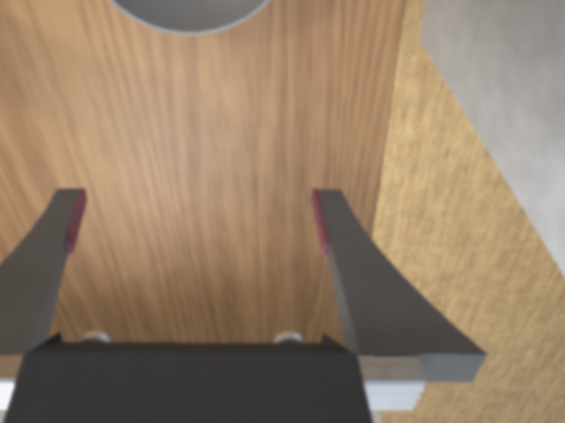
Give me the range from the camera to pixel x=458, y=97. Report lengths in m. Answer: The depth is 1.229 m.
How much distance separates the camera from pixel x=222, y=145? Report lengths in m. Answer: Pixel x=222, y=145 sits about 0.510 m away.
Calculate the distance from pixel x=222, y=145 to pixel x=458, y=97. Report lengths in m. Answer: Approximately 0.871 m.
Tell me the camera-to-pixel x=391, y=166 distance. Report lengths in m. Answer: Roughly 1.771 m from the viewpoint.
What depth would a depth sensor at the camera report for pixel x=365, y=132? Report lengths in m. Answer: The depth is 0.516 m.
